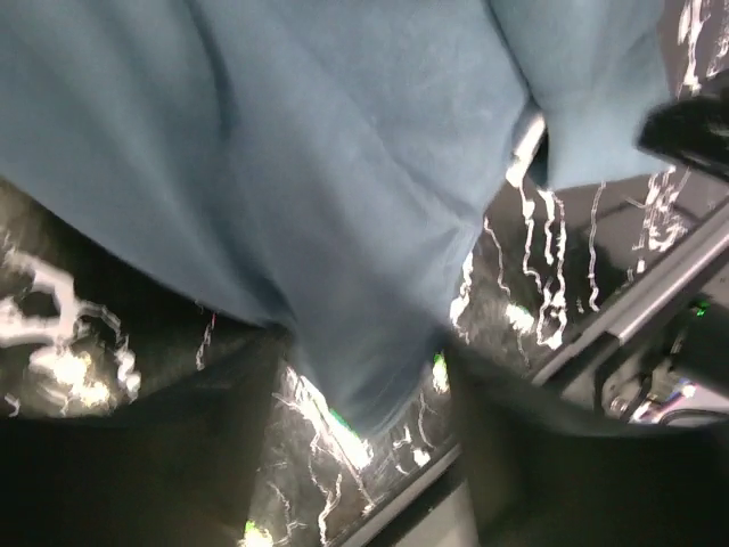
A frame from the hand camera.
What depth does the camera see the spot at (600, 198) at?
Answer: 23.3 centimeters, roughly.
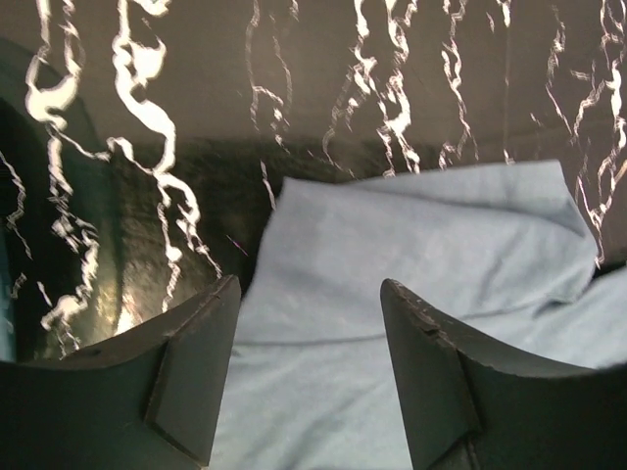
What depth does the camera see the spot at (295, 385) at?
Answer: 22.7 centimeters, roughly.
